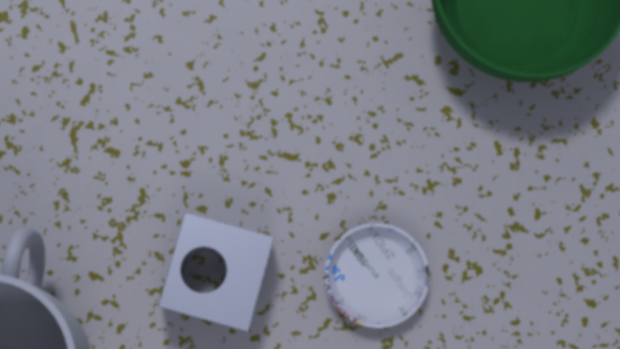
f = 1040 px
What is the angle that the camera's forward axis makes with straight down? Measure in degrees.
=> 10°
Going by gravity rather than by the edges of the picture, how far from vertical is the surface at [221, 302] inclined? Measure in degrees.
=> 90°
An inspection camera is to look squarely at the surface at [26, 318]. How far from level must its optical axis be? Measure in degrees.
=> 90°
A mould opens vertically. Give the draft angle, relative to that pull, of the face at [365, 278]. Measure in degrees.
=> 90°
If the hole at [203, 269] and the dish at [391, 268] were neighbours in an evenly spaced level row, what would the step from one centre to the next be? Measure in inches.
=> 4 inches
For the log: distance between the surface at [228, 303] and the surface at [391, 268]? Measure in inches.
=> 4 inches
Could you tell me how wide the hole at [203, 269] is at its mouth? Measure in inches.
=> 1 inch
